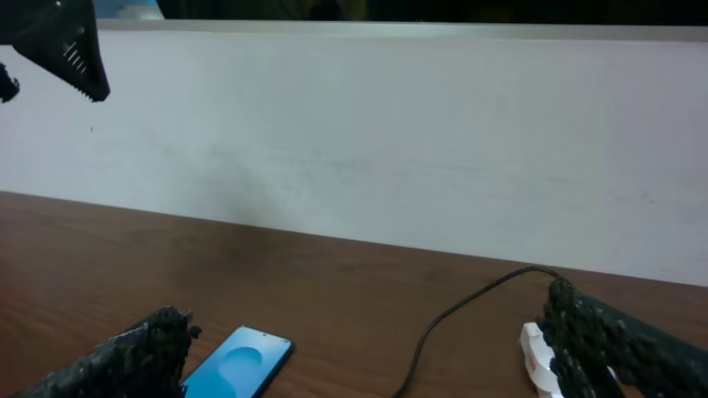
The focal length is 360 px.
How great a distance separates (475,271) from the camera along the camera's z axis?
0.583m

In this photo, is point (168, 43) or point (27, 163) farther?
point (27, 163)

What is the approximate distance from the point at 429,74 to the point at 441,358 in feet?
1.319

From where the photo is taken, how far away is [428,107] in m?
0.569

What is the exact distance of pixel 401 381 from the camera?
0.364 m

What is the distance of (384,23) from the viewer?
0.549m

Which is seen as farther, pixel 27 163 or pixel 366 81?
pixel 27 163

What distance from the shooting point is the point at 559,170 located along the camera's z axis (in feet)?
1.815

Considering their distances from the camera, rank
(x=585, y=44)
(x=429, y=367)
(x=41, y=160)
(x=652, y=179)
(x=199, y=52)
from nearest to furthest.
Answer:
1. (x=429, y=367)
2. (x=585, y=44)
3. (x=652, y=179)
4. (x=199, y=52)
5. (x=41, y=160)

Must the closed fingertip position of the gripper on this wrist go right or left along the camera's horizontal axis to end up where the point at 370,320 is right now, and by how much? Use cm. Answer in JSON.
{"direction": "right", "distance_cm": 2.4}

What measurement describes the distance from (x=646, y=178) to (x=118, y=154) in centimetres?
94.2

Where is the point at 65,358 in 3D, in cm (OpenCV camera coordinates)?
(-29.6, 16.8, 36.9)

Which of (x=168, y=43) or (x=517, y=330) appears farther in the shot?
(x=168, y=43)

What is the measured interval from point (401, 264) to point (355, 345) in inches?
8.03

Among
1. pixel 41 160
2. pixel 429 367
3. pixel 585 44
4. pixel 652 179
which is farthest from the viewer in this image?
pixel 41 160

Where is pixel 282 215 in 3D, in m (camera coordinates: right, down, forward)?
(-0.130, 0.034, 0.687)

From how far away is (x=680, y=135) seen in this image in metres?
0.504

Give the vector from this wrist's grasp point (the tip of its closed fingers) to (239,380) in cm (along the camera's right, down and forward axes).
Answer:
(-10.7, 14.2, 24.8)

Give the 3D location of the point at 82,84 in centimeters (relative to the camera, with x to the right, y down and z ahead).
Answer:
(-20.9, -8.8, 27.7)

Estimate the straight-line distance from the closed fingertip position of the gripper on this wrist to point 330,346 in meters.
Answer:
0.341

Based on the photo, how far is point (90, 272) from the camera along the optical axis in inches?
20.44

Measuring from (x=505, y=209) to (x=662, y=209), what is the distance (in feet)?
0.732

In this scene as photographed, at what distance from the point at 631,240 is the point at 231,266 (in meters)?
0.627

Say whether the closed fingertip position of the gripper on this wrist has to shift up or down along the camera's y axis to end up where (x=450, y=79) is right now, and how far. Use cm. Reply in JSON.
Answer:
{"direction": "up", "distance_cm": 21.6}

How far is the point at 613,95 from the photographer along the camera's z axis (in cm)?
50.7

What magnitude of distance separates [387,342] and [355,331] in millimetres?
41

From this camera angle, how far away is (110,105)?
2.298 feet
